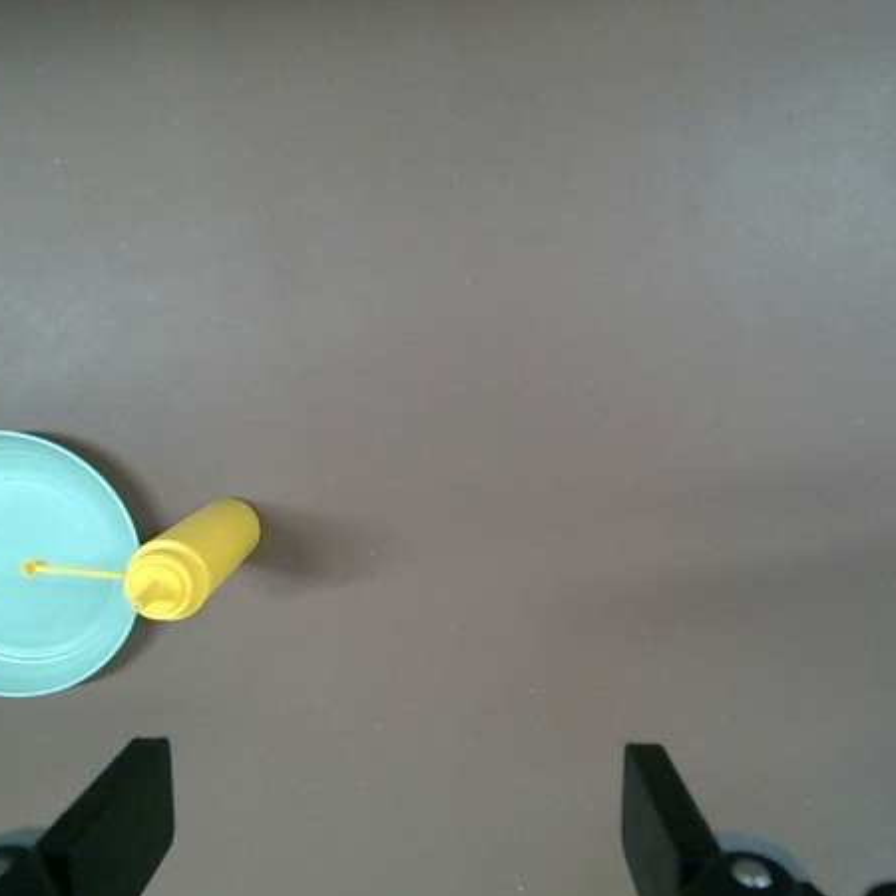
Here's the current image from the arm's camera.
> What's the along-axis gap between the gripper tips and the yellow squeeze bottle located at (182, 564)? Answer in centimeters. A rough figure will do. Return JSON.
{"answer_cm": 26}
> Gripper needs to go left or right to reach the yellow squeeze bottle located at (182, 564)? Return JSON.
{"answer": "left"}
